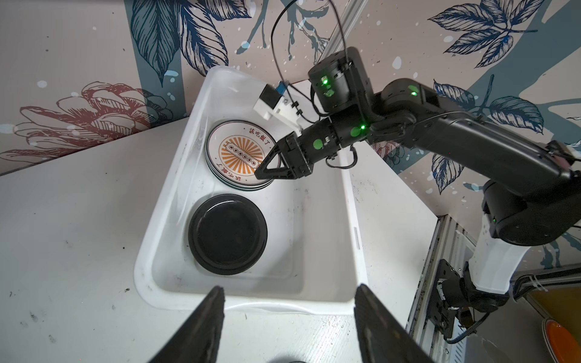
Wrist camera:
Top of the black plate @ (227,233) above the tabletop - 2 centimeters
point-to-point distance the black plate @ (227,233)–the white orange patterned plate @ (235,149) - 19 centimeters
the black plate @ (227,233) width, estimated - 15 centimeters
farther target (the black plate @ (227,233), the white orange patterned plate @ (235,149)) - the white orange patterned plate
